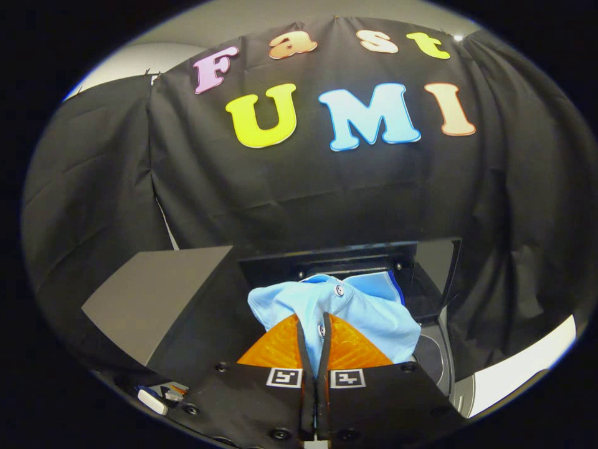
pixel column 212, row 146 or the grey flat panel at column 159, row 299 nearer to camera The grey flat panel at column 159, row 299.
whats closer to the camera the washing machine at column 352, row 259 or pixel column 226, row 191 The washing machine at column 352, row 259.
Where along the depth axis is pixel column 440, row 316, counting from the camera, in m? 0.280 m.
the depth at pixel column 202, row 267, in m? 0.340 m.
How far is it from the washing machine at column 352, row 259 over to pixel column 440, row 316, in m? 0.235 m.
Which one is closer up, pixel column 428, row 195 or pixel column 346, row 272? Pixel column 346, row 272.
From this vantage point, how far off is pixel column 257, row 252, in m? 0.935 m.
